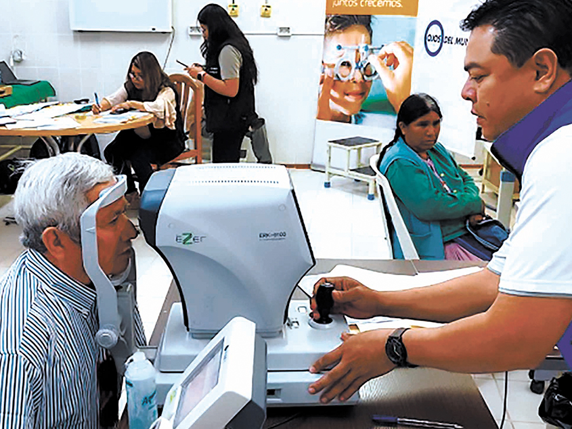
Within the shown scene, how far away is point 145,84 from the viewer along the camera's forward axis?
14.6 feet

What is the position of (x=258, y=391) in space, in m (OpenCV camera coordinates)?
(-0.03, 0.20, 0.73)

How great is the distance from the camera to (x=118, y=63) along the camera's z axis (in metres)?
5.64

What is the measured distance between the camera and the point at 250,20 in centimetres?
557

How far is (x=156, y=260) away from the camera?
12.2ft

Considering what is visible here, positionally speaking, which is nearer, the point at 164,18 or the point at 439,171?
the point at 439,171

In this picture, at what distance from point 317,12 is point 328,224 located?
2061 millimetres

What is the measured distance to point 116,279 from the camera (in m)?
1.23

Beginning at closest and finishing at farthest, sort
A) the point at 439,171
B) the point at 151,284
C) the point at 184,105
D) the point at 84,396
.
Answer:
the point at 84,396, the point at 439,171, the point at 151,284, the point at 184,105

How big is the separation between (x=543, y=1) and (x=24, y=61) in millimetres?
5457

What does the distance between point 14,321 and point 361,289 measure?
2.24 feet

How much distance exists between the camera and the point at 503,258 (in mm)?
1273

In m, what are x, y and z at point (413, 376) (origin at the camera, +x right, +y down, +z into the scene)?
(0.25, 0.32, 1.30)

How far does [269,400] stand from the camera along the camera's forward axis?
1148mm

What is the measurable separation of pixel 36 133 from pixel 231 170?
2930 mm

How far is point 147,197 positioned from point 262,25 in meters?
4.77

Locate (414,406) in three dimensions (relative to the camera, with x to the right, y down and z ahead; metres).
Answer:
(0.24, 0.35, 1.21)

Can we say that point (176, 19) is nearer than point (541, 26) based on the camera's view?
No

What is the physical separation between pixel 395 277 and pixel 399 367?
1.86 ft

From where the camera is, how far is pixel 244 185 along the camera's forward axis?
44.1 inches

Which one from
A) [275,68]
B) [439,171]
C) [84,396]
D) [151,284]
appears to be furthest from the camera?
[275,68]

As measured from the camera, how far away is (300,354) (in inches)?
45.9

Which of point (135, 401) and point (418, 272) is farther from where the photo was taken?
point (418, 272)
